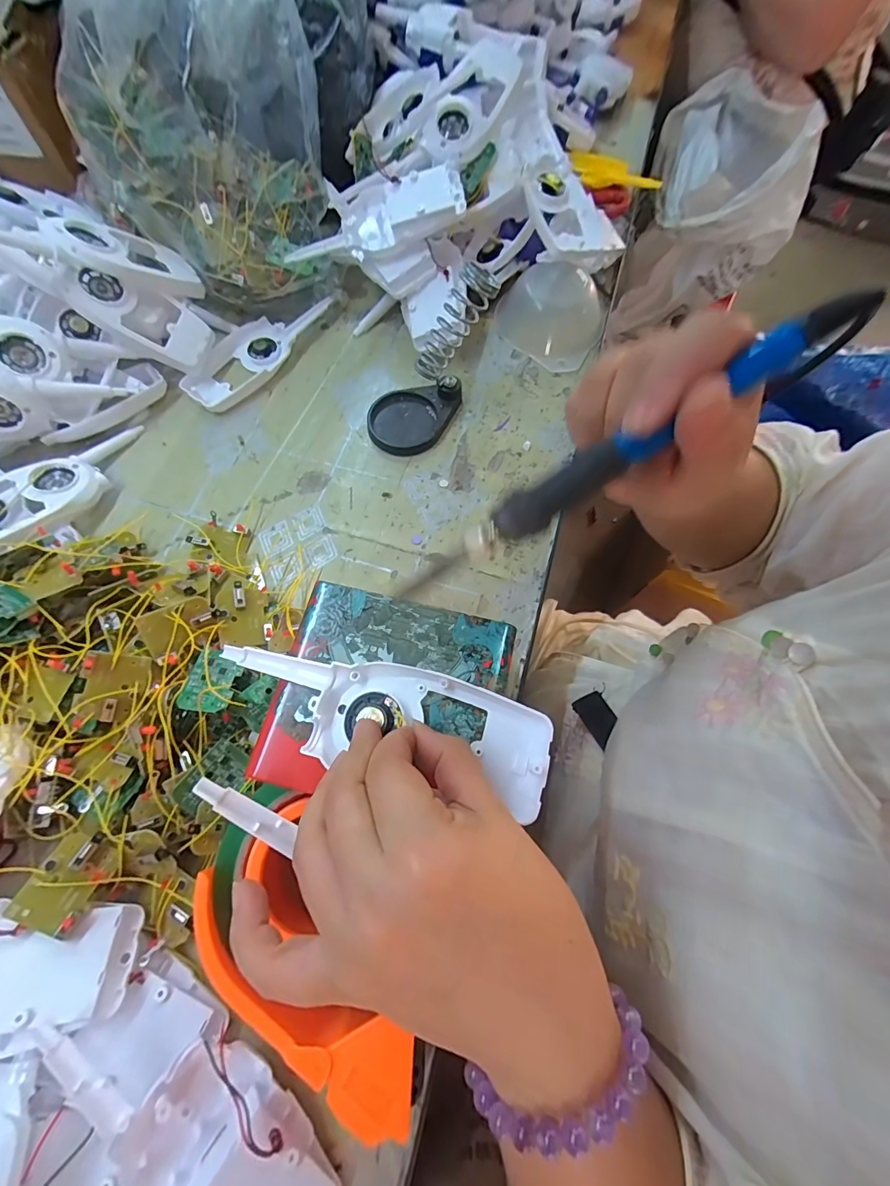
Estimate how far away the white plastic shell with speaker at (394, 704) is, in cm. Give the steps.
Edge pixels: (222, 657), (550, 748)
Physical size ≈ 16.7 cm
Size in the image = √((550 − 222)² + (748 − 657)²) = 340 px
Focal length ≈ 440 px
Distance from the camera = focal length × physical size / size in the image = 440 × 16.7 / 340 = 21.6 cm
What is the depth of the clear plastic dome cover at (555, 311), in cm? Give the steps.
Edge pixels: (582, 270), (524, 355)
Physical size ≈ 10.1 cm
Size in the image = √((582 − 524)² + (355 − 270)²) = 103 px
Distance from the camera = focal length × physical size / size in the image = 440 × 10.1 / 103 = 43.1 cm
